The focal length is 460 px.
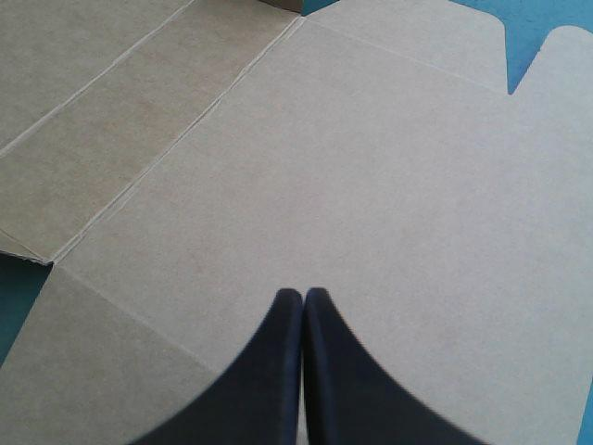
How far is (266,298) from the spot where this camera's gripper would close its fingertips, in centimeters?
13.7

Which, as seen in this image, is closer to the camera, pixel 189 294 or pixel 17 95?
pixel 189 294

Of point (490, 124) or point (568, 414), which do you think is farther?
point (490, 124)

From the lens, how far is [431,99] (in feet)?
1.138

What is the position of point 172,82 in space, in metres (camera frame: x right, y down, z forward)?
(-0.094, -0.091, 0.353)

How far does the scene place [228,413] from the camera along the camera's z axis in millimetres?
67

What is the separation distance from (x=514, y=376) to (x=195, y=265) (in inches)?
7.09

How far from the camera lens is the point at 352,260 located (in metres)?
0.269

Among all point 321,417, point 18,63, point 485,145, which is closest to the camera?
point 321,417

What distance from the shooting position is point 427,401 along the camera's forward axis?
228mm

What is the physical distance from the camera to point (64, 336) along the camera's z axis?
24.3cm

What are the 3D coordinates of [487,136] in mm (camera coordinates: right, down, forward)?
(136, -46, 327)

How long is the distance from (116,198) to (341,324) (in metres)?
0.232

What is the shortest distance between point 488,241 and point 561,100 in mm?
149

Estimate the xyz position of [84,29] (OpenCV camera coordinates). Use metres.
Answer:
(-0.177, -0.145, 0.389)

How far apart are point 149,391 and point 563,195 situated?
27.5 centimetres

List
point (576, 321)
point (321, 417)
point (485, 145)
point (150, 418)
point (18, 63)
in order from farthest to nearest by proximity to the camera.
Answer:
point (18, 63), point (485, 145), point (576, 321), point (150, 418), point (321, 417)

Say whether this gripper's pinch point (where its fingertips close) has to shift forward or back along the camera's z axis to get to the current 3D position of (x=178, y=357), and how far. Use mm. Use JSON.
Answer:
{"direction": "forward", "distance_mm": 115}

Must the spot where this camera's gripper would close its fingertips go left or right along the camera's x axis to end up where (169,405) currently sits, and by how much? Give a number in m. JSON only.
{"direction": "left", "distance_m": 0.063}

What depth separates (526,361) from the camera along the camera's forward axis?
24.0 centimetres

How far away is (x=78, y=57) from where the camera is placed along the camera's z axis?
369 millimetres

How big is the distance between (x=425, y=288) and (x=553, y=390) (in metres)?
0.078

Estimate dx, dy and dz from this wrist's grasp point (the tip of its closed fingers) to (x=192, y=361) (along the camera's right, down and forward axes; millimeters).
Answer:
(-54, 50, 114)

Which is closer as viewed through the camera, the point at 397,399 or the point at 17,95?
the point at 397,399

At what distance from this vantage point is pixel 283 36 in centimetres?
38.5

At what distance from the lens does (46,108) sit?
0.337 meters
